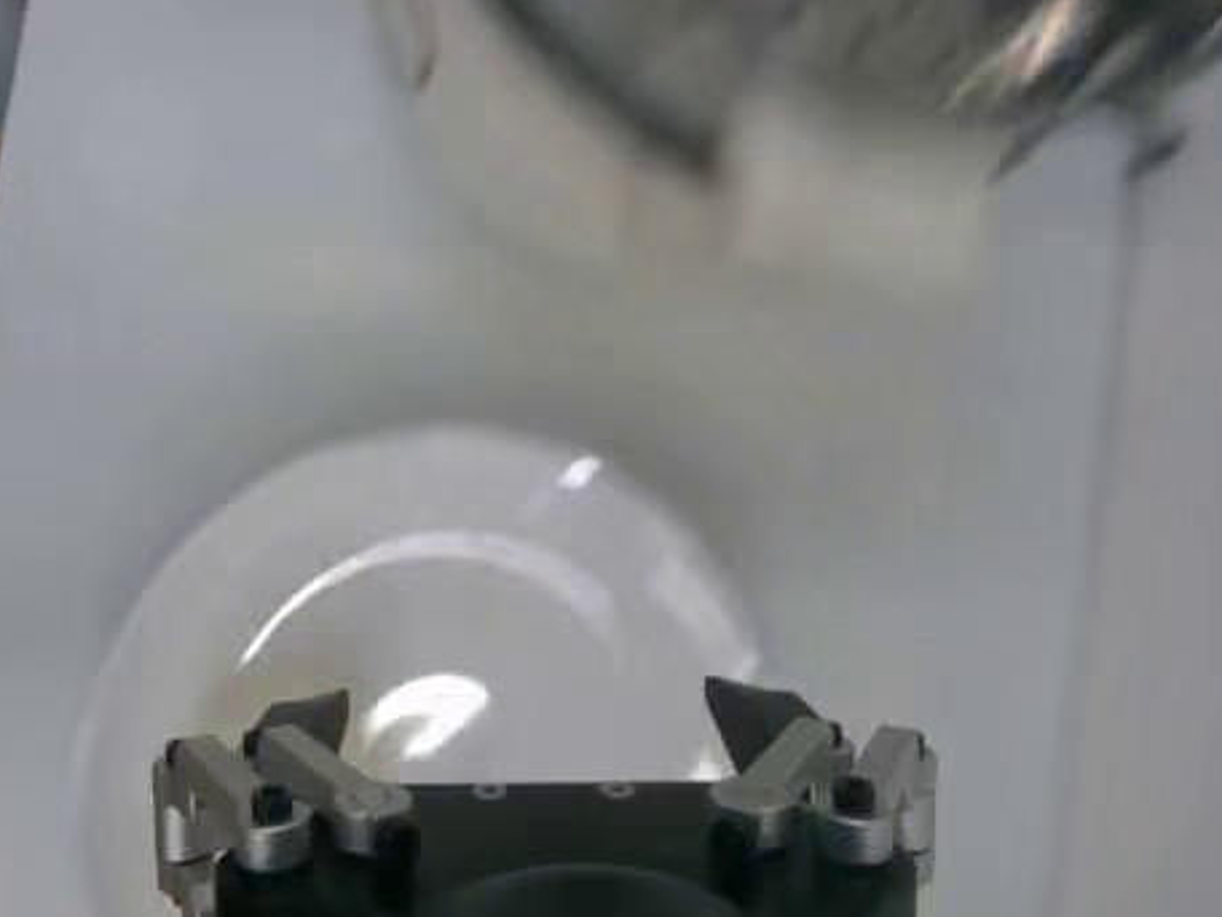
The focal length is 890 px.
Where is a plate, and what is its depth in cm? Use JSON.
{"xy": [451, 572], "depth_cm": 41.0}
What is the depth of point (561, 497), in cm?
40.9
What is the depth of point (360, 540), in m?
0.40
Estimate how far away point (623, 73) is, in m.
0.26
